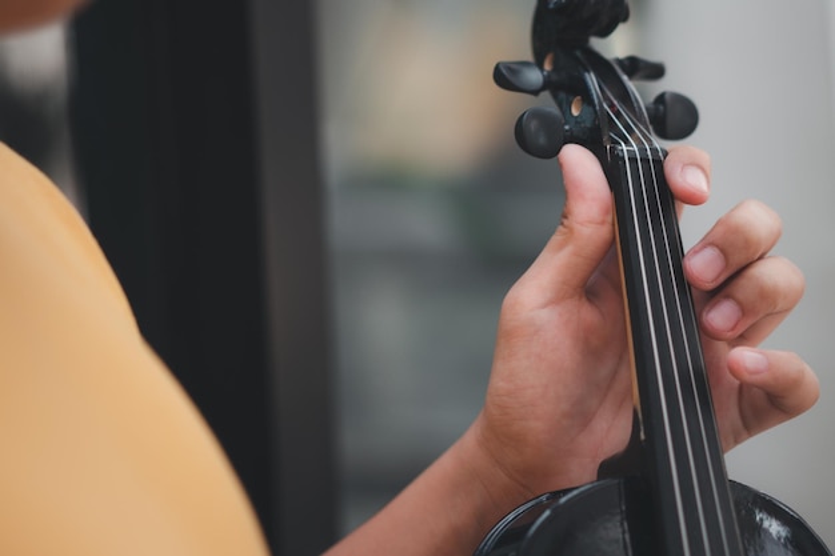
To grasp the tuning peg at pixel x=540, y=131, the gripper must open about 2.1 centimetres.
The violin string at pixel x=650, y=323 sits 60.6 centimetres from the camera.
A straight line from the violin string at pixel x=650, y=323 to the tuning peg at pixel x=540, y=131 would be 9.1 centimetres long.
